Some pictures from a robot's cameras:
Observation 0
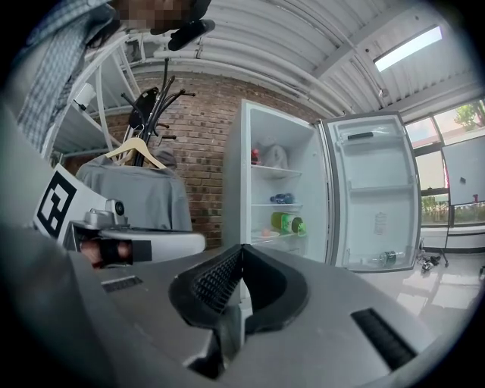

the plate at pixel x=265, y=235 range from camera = 568 mm
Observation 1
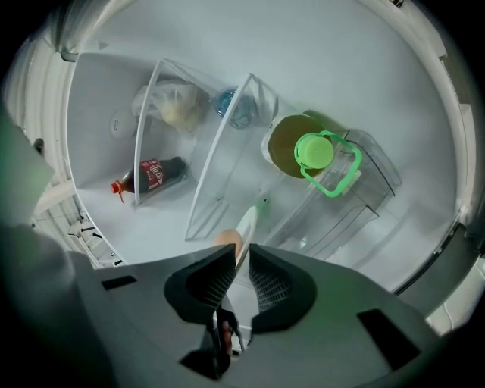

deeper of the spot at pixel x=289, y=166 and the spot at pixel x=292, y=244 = the spot at pixel x=292, y=244
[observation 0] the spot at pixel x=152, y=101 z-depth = 372 mm
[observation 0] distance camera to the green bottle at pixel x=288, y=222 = 671 mm
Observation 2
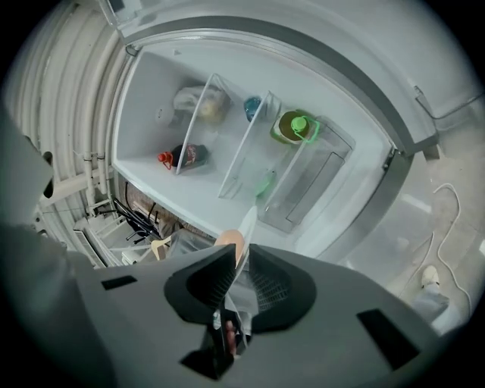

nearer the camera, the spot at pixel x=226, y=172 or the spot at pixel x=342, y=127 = the spot at pixel x=342, y=127
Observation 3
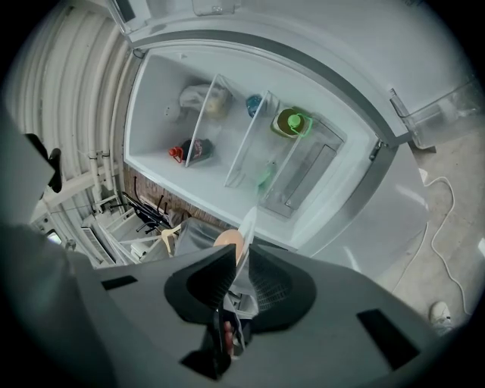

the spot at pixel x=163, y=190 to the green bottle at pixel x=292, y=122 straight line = 1405 mm
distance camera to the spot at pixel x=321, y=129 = 286 mm
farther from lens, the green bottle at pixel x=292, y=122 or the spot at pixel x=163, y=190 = the spot at pixel x=163, y=190
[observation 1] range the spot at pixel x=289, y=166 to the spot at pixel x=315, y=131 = 53 mm
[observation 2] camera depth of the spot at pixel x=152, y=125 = 376 mm
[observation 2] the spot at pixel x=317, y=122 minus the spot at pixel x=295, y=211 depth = -120 mm
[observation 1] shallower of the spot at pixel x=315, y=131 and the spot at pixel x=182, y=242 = the spot at pixel x=315, y=131
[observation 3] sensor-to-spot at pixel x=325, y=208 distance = 283 mm
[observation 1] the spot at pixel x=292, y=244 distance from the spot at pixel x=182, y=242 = 281 mm
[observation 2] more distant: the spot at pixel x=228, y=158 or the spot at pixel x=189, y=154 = the spot at pixel x=228, y=158
